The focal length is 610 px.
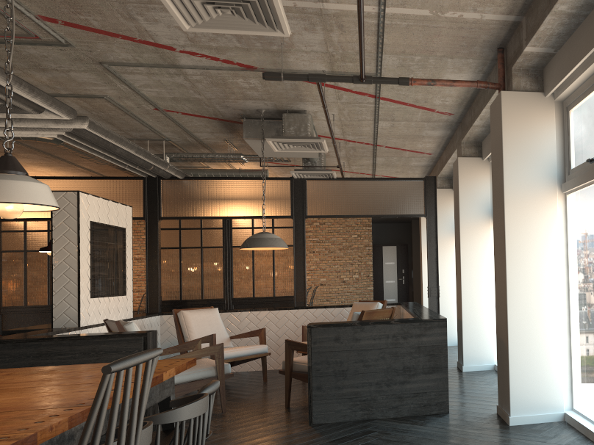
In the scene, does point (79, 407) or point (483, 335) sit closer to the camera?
point (79, 407)

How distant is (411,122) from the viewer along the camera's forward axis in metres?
7.59

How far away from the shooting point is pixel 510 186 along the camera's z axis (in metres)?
4.64

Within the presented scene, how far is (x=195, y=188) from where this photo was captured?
32.3 feet

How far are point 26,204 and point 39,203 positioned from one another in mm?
299

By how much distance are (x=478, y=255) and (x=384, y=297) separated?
9386 mm

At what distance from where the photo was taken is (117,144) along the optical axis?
24.7 feet

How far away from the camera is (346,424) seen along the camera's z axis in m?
5.13

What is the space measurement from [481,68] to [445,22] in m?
1.09

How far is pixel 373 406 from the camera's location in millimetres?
5199

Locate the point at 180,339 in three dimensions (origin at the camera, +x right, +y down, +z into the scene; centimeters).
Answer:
(-126, 136, 786)

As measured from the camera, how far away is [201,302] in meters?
10.7

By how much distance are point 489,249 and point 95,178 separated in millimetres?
5649

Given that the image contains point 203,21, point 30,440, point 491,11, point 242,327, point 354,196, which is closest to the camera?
point 30,440

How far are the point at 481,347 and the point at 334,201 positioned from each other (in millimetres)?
3427

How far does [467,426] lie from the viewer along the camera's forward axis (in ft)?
15.1

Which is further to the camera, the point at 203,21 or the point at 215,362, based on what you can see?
the point at 215,362

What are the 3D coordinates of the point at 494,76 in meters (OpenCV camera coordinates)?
(1.74, -1.37, 5.45)

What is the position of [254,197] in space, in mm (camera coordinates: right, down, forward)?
(-566, -355, 9743)

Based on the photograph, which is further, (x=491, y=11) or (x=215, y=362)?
(x=215, y=362)

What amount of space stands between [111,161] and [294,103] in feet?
9.10

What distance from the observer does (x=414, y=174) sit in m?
11.4

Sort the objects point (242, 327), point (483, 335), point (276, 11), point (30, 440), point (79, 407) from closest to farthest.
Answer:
point (30, 440) → point (79, 407) → point (276, 11) → point (483, 335) → point (242, 327)
